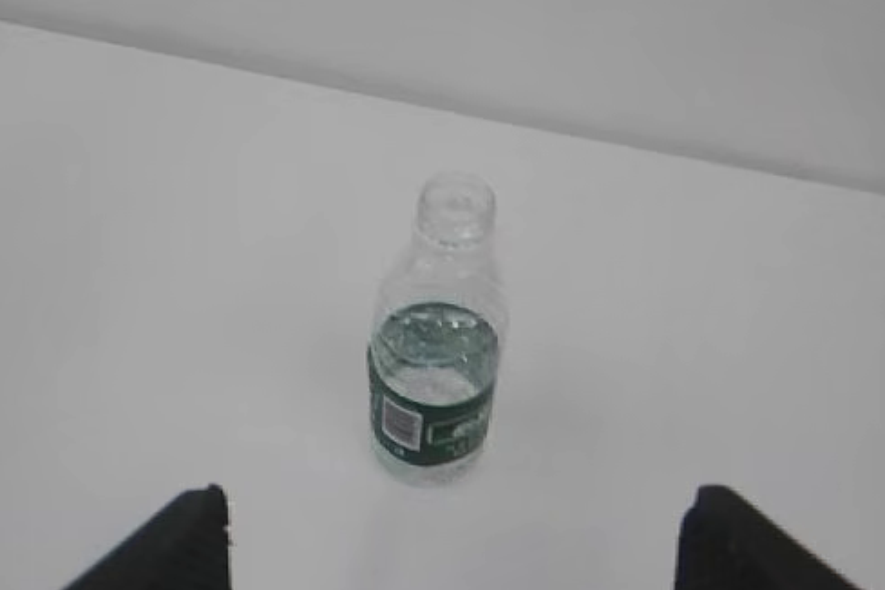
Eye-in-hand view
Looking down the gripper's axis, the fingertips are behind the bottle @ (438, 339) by 24cm.
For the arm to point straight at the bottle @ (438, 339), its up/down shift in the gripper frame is 8cm down.
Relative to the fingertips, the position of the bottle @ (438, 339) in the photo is higher.
